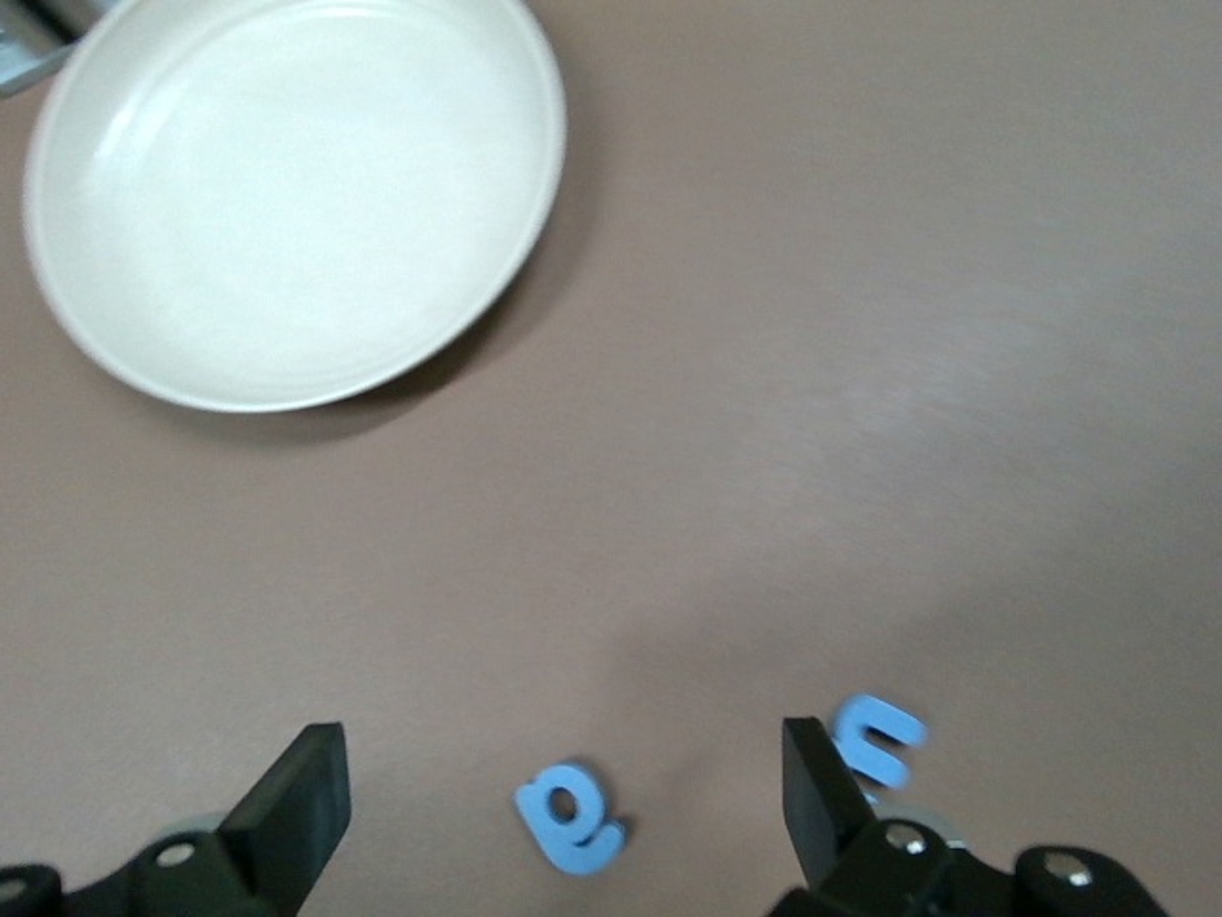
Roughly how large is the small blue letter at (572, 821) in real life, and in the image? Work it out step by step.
True size ≈ 3.4 cm
Endpoints: (541, 771), (600, 867)
Size in the image = √((600 - 541)² + (867 - 771)²) = 113 px
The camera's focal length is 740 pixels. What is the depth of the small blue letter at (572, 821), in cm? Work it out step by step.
Distance from the camera = focal length × true size / size in the image = 740 × 3.4 / 113 = 22.3 cm
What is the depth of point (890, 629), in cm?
24.0
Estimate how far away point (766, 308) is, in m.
0.267
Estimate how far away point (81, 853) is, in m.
0.250
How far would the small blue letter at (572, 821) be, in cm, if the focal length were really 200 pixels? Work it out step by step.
Distance from the camera = focal length × true size / size in the image = 200 × 3.4 / 113 = 6.0 cm
